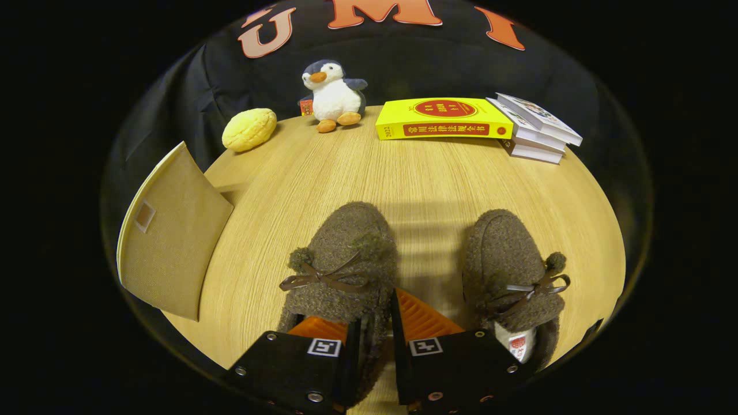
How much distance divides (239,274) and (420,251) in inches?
9.39

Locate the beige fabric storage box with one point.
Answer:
[170, 236]

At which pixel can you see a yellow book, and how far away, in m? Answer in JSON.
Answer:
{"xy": [441, 118], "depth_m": 0.282}

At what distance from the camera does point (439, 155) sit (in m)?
0.291

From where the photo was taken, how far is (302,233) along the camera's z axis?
23.0 cm

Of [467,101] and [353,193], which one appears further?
[467,101]

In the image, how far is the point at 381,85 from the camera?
496 mm

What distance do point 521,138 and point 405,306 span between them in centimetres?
36.6

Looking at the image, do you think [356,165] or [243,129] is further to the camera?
[243,129]

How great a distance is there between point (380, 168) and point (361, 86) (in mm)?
253

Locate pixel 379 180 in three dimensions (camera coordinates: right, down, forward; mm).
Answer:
(6, -58, 272)

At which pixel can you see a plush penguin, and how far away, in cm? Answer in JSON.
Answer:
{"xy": [333, 95], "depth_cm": 33.9}

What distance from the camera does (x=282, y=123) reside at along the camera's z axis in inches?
20.44

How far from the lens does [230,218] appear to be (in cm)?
26.3

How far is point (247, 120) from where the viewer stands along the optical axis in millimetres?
349

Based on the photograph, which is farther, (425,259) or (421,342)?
(425,259)

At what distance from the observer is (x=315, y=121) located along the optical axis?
46.4cm

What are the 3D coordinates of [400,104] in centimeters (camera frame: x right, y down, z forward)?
(6.0, -29.5, 36.7)

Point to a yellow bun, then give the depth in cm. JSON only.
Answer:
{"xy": [249, 129], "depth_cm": 36.1}

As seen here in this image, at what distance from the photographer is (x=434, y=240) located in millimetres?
204

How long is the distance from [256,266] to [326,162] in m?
0.227
